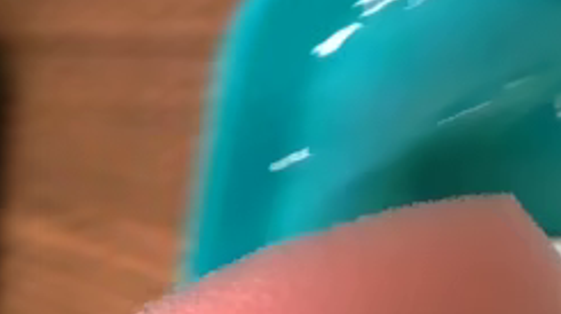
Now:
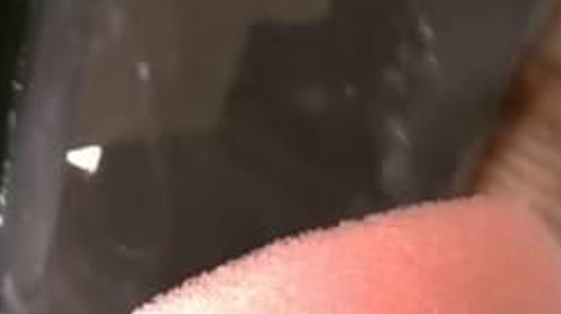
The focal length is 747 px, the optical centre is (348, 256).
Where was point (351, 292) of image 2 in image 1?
moved
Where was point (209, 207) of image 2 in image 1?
out of view
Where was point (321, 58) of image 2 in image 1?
out of view
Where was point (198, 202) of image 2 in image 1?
out of view
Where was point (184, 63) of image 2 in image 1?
out of view
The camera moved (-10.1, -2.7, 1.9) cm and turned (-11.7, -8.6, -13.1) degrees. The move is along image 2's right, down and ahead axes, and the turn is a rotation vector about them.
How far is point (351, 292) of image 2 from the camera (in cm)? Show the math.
Same point in image 1: it moved, so can't triangulate
Depth by eye ≈ 7.5 cm
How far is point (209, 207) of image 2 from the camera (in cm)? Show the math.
Same point in image 1: out of view, so can't triangulate
Depth by eye ≈ 25.4 cm
